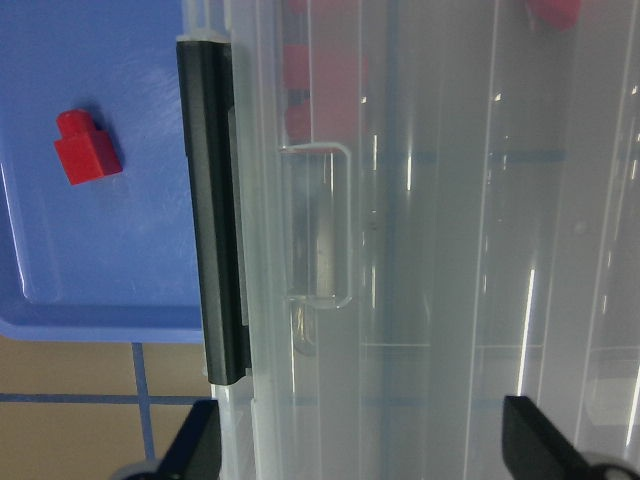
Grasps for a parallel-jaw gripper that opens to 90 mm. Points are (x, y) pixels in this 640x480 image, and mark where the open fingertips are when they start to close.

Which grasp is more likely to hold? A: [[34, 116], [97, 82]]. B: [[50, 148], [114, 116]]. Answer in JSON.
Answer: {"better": "B", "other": "slips"}

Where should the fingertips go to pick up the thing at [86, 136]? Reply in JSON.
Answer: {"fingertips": [[65, 97], [106, 193]]}

